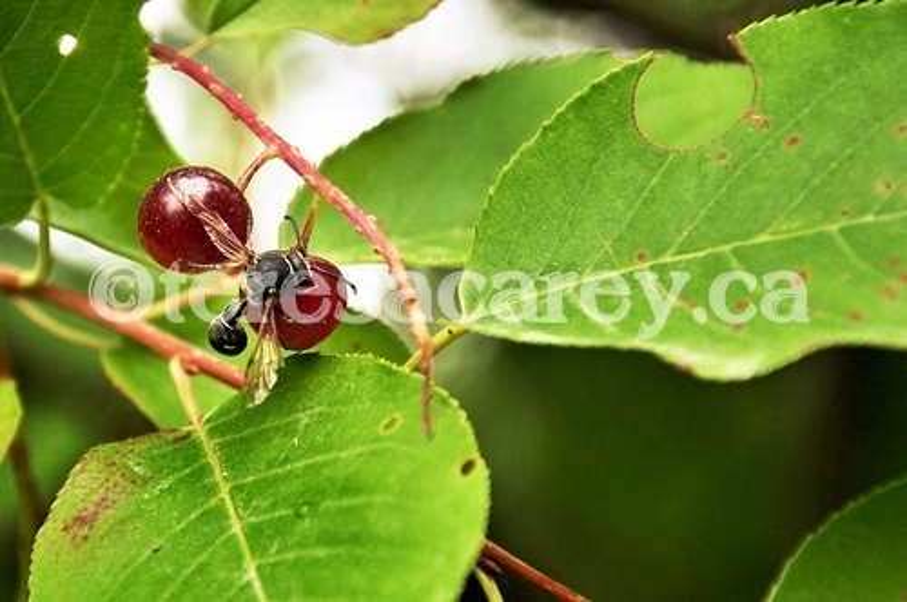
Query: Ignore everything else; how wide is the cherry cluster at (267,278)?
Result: around 1.1 centimeters
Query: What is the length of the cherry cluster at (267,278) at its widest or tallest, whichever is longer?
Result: around 1.7 centimeters
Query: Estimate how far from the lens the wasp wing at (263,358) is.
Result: around 11.2 centimeters
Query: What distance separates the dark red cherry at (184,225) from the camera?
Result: around 11.7 centimeters
